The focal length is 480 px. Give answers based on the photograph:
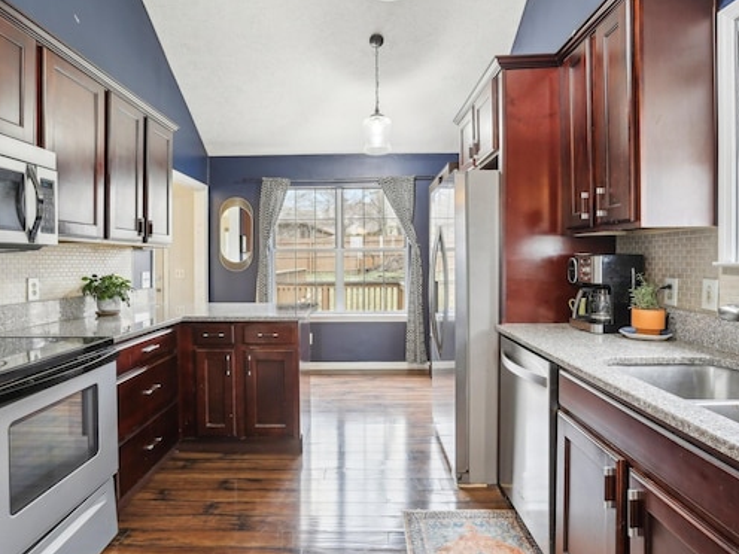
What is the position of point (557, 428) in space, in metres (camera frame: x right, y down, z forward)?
(0.70, 0.56, 1.84)

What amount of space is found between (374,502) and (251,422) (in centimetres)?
99

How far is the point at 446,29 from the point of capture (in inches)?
149

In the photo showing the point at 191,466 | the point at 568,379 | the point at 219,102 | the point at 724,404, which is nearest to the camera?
the point at 724,404

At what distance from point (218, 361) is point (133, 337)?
70 centimetres

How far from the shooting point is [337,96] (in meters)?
4.46

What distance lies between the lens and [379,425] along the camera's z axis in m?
3.58

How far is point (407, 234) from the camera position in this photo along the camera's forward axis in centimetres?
524

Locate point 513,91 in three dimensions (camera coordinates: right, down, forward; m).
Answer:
(0.74, -0.96, 2.49)

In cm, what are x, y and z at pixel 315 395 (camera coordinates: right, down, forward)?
(-49, 107, 438)

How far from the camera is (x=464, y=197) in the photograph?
253cm

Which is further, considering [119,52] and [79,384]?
[119,52]

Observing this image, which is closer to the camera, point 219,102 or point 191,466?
point 191,466

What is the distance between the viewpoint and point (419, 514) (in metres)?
2.35

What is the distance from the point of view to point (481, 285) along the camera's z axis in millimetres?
2551

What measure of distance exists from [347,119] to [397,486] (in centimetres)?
345

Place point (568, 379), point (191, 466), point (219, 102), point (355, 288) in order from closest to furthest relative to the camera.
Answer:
point (568, 379), point (191, 466), point (219, 102), point (355, 288)

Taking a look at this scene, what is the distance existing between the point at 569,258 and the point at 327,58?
2.69 metres

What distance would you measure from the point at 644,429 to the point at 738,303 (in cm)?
89

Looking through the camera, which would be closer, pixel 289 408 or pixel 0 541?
pixel 0 541

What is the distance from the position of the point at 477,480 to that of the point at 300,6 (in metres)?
3.45

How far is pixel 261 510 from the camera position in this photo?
94.3 inches

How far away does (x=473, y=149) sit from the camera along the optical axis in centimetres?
314
